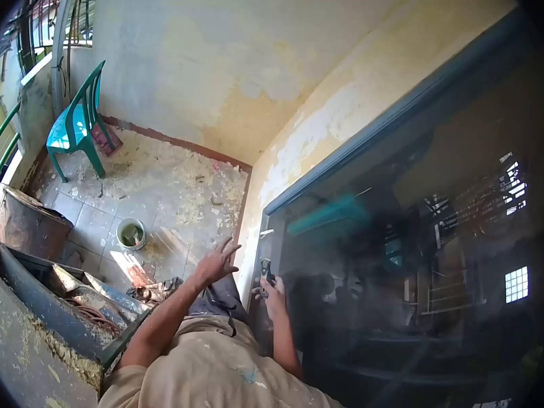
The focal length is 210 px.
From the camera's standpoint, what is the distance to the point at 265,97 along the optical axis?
1122mm

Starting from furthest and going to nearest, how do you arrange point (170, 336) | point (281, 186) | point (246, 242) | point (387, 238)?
1. point (387, 238)
2. point (246, 242)
3. point (281, 186)
4. point (170, 336)

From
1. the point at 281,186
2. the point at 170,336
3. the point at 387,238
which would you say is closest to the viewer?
the point at 170,336

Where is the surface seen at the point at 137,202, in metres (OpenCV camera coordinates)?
(-0.952, -0.011, 1.260)

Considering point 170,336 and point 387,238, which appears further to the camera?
point 387,238

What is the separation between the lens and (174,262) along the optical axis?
1232mm

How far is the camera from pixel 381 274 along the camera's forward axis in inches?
71.86

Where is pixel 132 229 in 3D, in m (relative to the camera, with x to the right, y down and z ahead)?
(-0.868, 0.158, 1.085)

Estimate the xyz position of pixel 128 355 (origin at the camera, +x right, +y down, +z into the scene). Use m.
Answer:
(-0.235, 0.248, 0.212)

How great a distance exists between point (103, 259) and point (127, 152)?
81.6 cm

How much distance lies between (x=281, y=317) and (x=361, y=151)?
53.6 centimetres

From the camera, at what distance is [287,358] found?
0.384 meters

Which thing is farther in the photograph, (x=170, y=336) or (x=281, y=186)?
(x=281, y=186)

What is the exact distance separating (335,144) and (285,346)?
654 mm

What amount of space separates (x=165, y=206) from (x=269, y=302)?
116.9 cm

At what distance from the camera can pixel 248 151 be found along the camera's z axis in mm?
1575

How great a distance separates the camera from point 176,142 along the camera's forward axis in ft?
5.045

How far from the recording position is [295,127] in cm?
111.1

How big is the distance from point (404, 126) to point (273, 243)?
835 mm

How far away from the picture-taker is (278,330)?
1.451ft

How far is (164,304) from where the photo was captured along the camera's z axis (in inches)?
13.86

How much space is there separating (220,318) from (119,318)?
377mm
